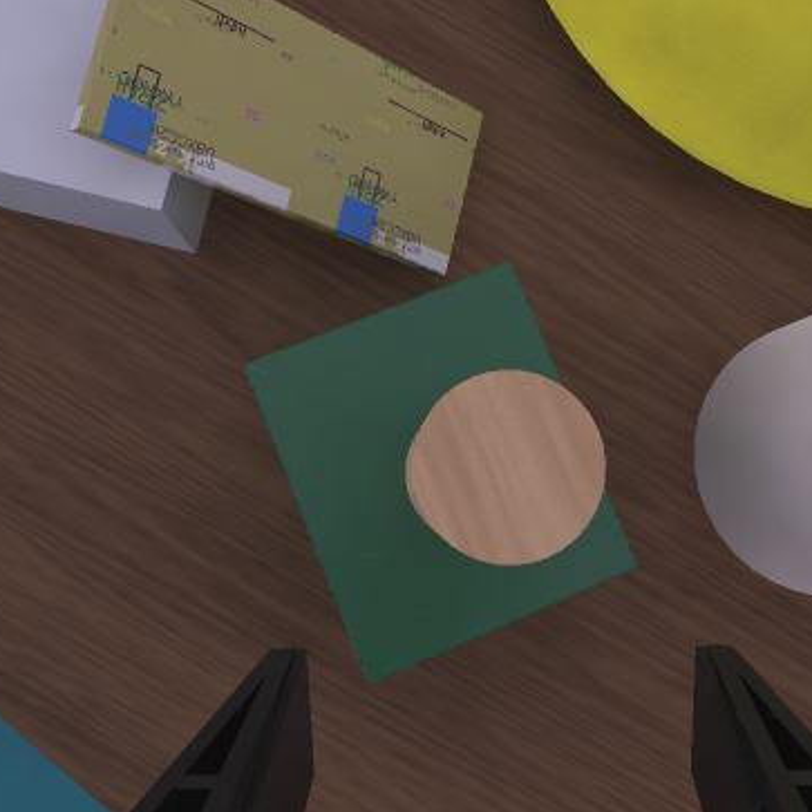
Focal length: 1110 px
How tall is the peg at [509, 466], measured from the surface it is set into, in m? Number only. 0.060
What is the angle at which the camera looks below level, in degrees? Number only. 86
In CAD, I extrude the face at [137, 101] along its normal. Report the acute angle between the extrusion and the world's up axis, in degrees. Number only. 37
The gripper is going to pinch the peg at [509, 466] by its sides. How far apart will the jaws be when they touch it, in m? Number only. 0.030
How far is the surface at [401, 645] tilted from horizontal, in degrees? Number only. 0
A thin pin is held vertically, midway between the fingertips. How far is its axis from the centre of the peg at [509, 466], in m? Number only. 0.027
